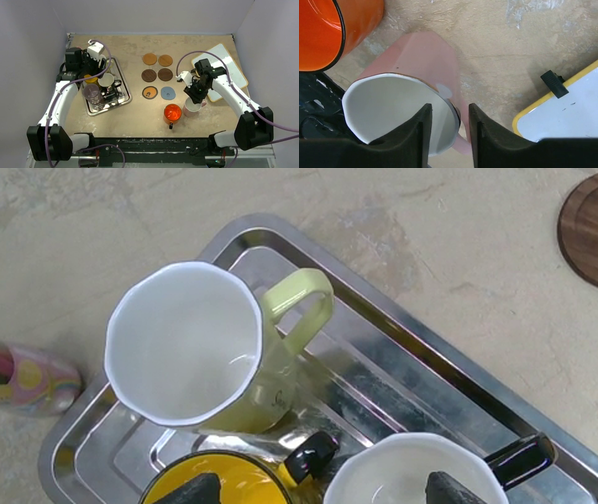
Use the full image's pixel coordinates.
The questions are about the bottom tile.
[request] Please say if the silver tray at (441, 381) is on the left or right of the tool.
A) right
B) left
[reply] A
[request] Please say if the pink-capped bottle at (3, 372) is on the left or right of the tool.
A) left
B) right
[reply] A
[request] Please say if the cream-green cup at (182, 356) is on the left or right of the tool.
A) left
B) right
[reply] A
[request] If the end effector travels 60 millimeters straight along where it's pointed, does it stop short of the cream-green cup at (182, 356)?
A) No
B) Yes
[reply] B
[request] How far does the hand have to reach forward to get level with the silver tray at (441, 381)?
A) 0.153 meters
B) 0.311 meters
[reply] A
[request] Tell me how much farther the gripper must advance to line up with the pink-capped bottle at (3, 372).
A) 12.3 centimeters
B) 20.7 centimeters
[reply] A
